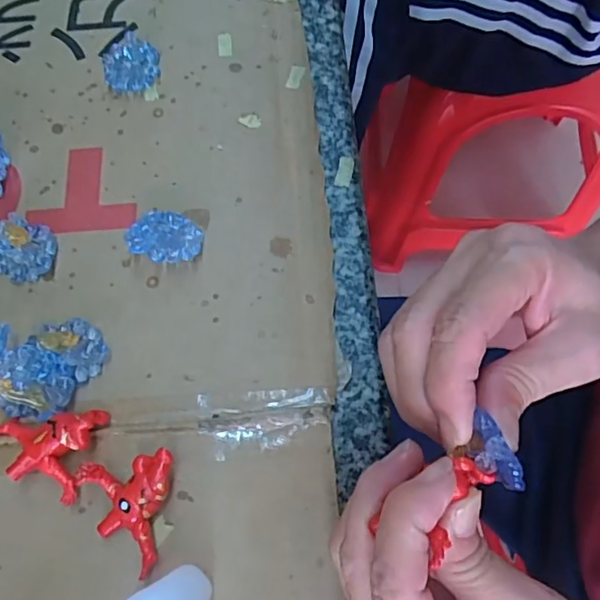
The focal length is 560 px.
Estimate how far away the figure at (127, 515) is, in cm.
23.0
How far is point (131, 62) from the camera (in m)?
0.31
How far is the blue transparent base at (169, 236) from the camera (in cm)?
27.6
